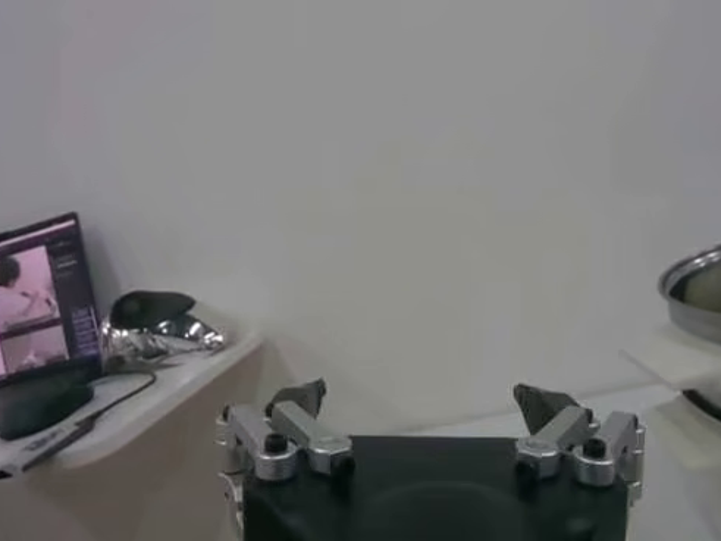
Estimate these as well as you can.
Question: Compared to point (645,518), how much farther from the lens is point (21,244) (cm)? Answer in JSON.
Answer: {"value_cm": 41.1}

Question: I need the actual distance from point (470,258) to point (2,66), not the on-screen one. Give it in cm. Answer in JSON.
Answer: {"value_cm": 79.5}

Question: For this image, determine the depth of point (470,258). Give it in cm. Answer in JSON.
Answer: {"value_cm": 68.0}

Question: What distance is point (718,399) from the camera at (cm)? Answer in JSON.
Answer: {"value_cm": 28.6}

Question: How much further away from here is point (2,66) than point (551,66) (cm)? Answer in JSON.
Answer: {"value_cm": 19.9}

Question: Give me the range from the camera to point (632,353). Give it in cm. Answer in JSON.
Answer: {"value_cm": 31.8}

